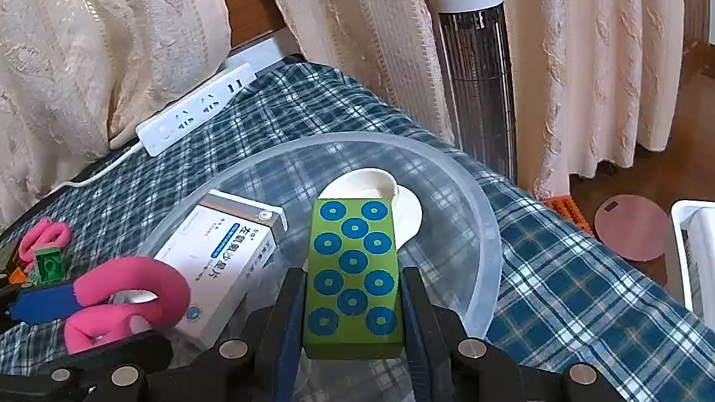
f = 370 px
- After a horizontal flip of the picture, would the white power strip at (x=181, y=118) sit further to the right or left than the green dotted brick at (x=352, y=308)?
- right
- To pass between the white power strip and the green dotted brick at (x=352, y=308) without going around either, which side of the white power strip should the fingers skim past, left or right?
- right
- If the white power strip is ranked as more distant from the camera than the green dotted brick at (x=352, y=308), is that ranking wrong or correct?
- correct
